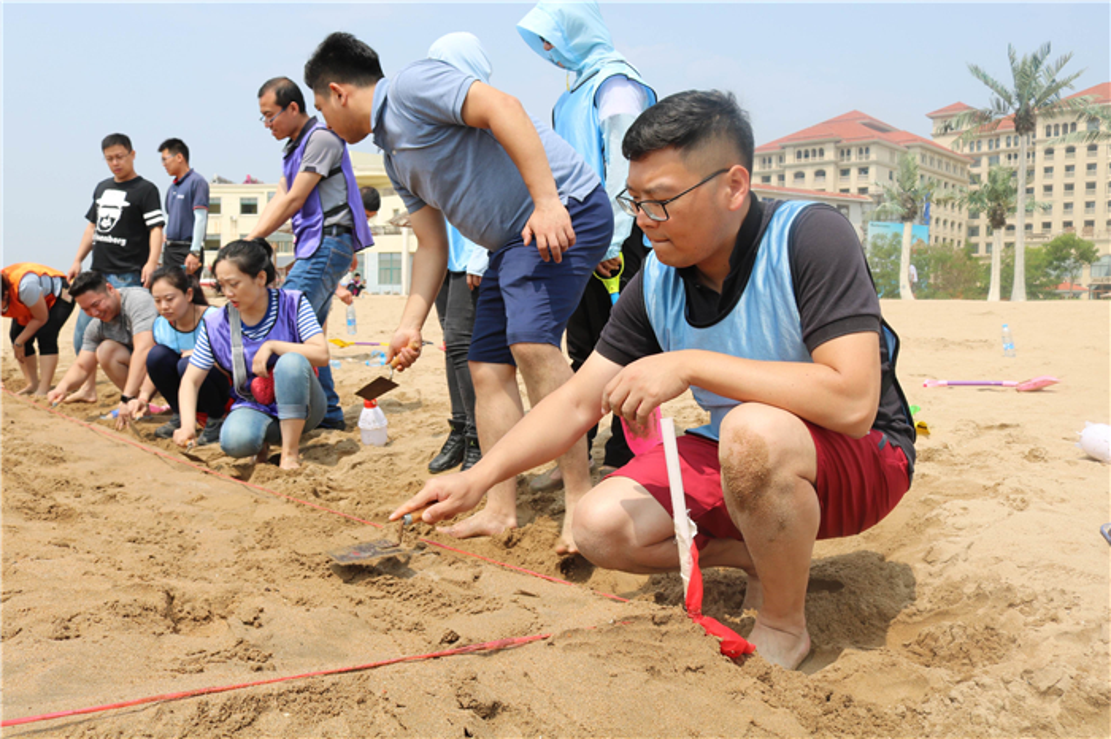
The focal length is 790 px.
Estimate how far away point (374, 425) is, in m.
4.38
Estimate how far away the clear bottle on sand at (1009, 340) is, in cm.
769.5
